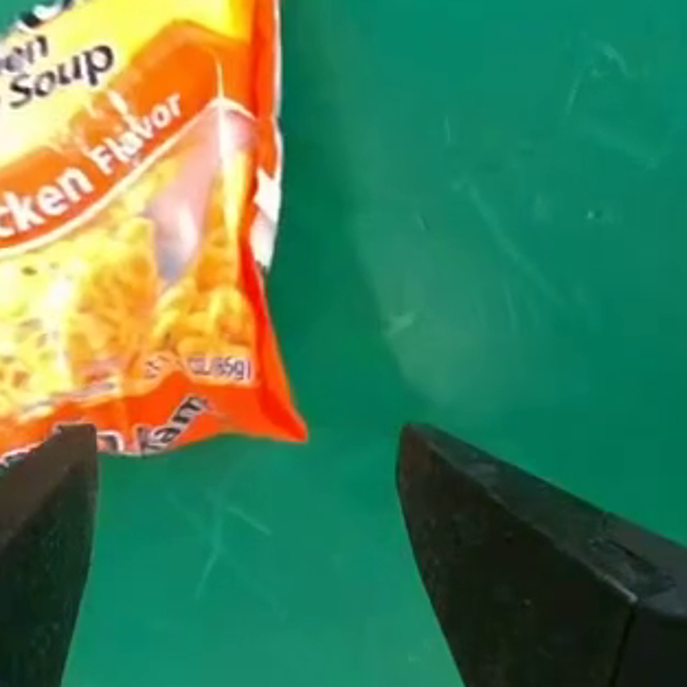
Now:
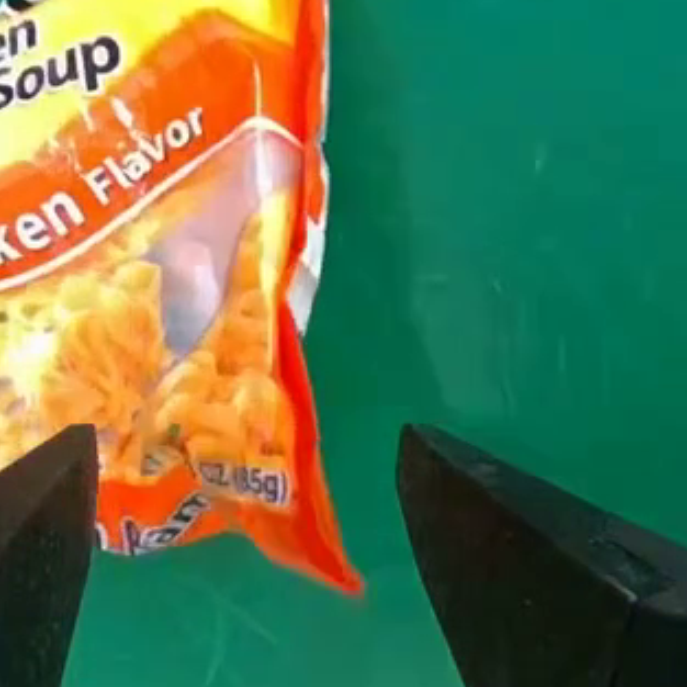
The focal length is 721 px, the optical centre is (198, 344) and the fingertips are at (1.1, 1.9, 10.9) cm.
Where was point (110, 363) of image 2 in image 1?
[118, 299]
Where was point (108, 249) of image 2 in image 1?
[112, 210]
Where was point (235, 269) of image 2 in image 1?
[207, 214]
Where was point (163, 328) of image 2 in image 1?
[156, 265]
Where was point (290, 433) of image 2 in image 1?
[252, 330]
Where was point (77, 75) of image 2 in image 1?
[82, 75]
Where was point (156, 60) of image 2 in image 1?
[142, 60]
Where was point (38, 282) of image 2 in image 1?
[58, 240]
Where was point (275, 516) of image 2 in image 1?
[243, 390]
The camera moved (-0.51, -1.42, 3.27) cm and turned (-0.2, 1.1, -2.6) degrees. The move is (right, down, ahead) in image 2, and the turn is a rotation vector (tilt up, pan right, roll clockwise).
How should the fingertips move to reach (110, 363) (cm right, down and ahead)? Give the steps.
Same point in image 1: (118, 299)
Lens distortion: small
With the camera's turn undone = (118, 299) rotated by (0.2, -1.1, 2.6) degrees = (106, 292)
Disparity in y = 292 − 363 = -71 px
Pixels from centre = 292 − 344 = -52 px
Depth = (focal length × move down − pixels from centre × move ahead) ÷ disparity = (721 × (-1.42) − (-52) × 3.27) ÷ (-71) = (-1023.82 − (-170.04)) ÷ (-71) = -853.78 ÷ (-71) = 12.0 cm
Right of the camera = (x − centre x) × depth ÷ focal length = (110 − 198) × 12.0 ÷ 721 = -1.5 cm
Down from the camera = (y − centre y) × depth ÷ focal length = (363 − 344) × 12.0 ÷ 721 = 0.3 cm
Offset = (right, down, depth) − fingertips = (-1.5, 0.3, 12.0) − (1.1, 1.9, 10.9) = (-2.6, -1.6, 1.1) cm
If I closed now, would that point be between the fingertips? no
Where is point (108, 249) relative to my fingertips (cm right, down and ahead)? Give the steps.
Same point in image 1: (112, 210)
Lens distortion: small
With the camera's turn undone = (112, 210) rotated by (0.2, -1.1, 2.6) degrees = (104, 203)
Disparity in y = 203 − 249 = -46 px
Pixels from centre = 203 − 344 = -141 px
Depth = (focal length × move down − pixels from centre × move ahead) ÷ disparity = (721 × (-1.42) − (-141) × 3.27) ÷ (-46) = (-1023.82 − (-461.07)) ÷ (-46) = -562.75 ÷ (-46) = 12.2 cm
Right of the camera = (x − centre x) × depth ÷ focal length = (108 − 198) × 12.2 ÷ 721 = -1.5 cm
Down from the camera = (y − centre y) × depth ÷ focal length = (249 − 344) × 12.2 ÷ 721 = -1.6 cm
Offset = (right, down, depth) − fingertips = (-1.5, -1.6, 12.2) − (1.1, 1.9, 10.9) = (-2.6, -3.5, 1.3) cm
If I closed now, would that point be between the fingertips? no
